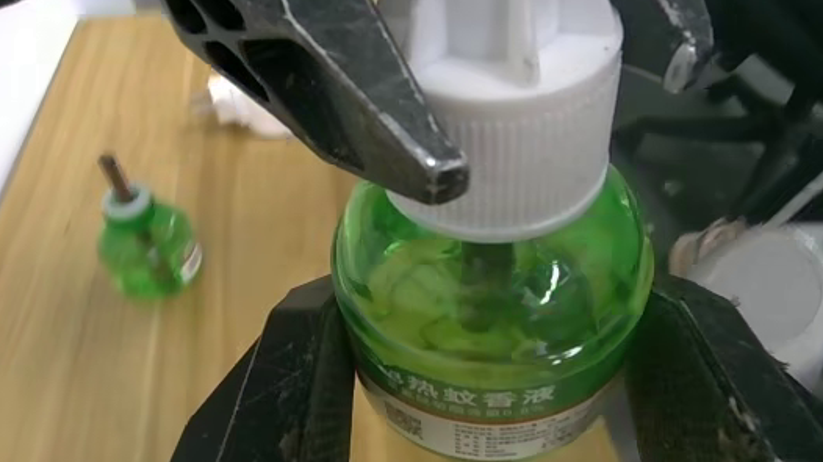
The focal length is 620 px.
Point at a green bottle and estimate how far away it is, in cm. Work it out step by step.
Pixel: (149, 251)
Edges: (106, 226), (192, 229)
Apparent size = sqrt((192 - 106)**2 + (229 - 226)**2) = 86 px
True size ~ 3.6 cm
Depth = focal length * true size / apparent size = 620 * 3.6 / 86 = 26.0 cm
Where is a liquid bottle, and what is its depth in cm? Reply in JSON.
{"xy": [493, 303], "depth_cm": 6.9}
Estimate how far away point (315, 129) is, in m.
0.070
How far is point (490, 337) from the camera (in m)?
0.070
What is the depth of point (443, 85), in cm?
5.6
